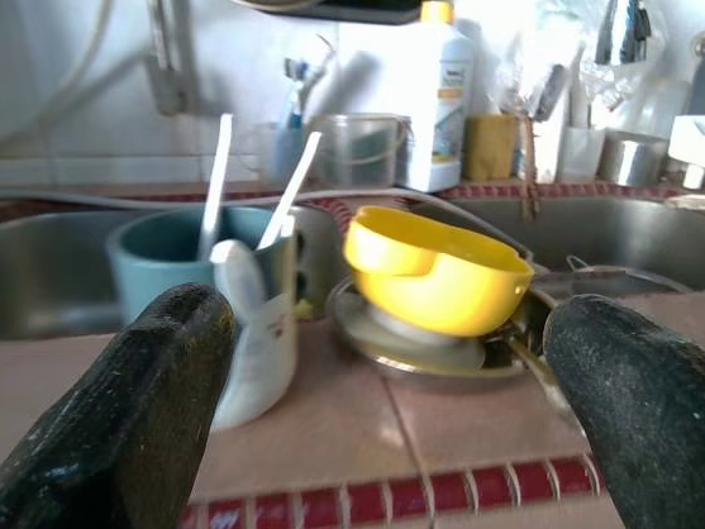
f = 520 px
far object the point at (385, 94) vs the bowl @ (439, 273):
The point at (385, 94)
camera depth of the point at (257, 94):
0.664 m
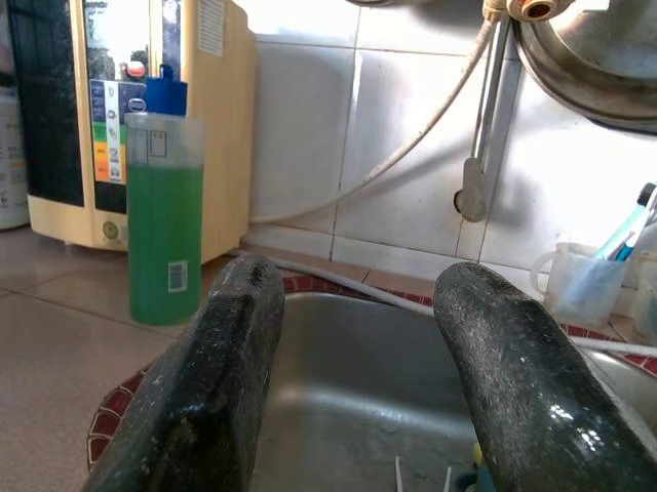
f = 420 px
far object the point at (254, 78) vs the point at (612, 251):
The point at (254, 78)
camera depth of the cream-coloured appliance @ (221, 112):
0.418 m
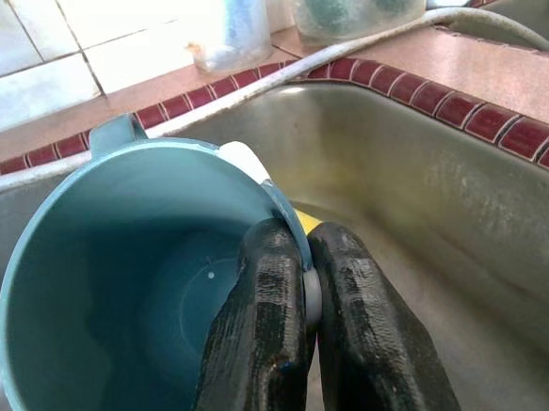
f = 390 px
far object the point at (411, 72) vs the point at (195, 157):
The point at (411, 72)
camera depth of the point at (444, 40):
0.250 m
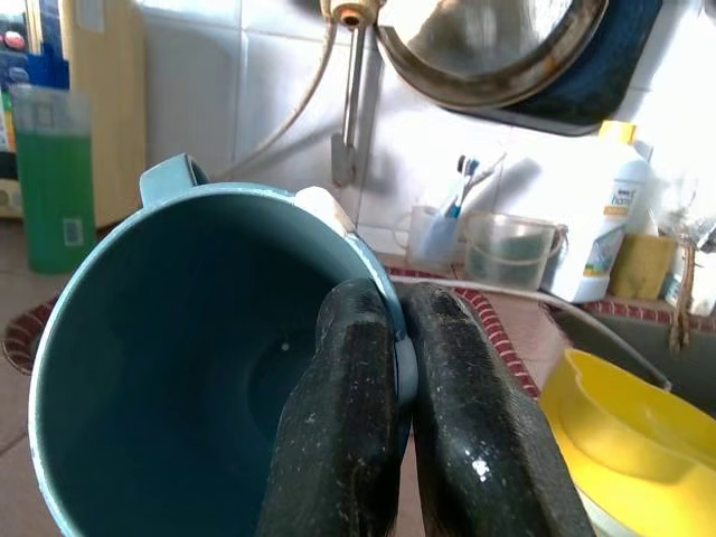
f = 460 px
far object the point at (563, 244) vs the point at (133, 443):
The point at (563, 244)
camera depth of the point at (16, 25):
0.431 m
